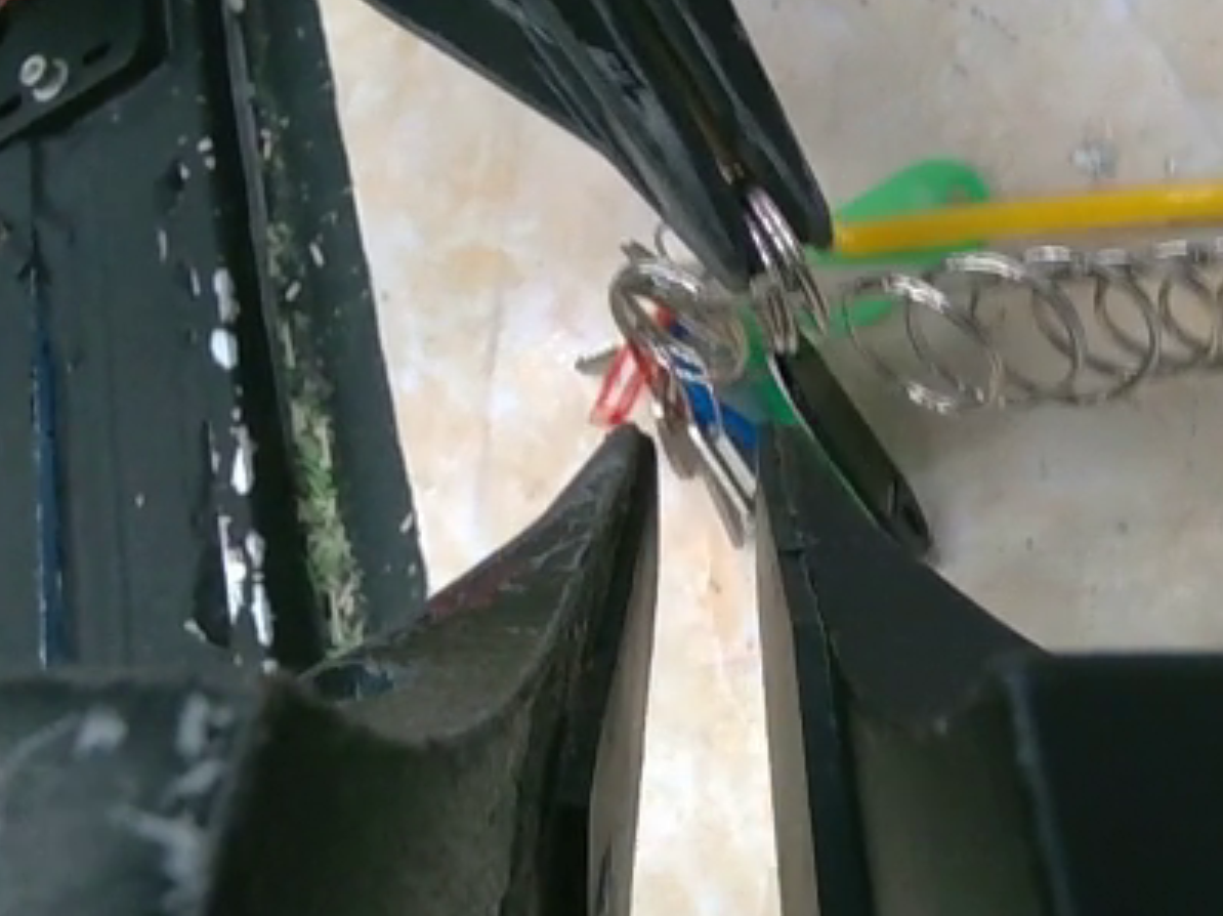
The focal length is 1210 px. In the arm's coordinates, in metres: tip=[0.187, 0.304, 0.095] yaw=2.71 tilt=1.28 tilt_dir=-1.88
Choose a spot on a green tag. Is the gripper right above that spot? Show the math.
Green tag: at (914, 192)
Spot straight below the gripper: (889, 558)
Gap right in the picture ~ 0.009 m
Gap up in the picture ~ 0.073 m
Picture right, in the arm's axes = (cos(yaw), sin(yaw)) = (cos(2.71), sin(2.71)) = (-0.908, 0.418)
Picture up, in the arm's axes = (-sin(yaw), cos(yaw)) = (-0.418, -0.908)
Move = gap right * picture right + gap up * picture up = 0.009 * (-0.908, 0.418) + 0.073 * (-0.418, -0.908) = (-0.039, -0.063) m
Target = tip + move = (0.187, 0.304) + (-0.039, -0.063) = (0.148, 0.241) m
Length of the move = sqrt((-0.039)**2 + (-0.063)**2) = 0.074 m
Lined up (within 0.02 m)? 0.074 >= 0.02, so no
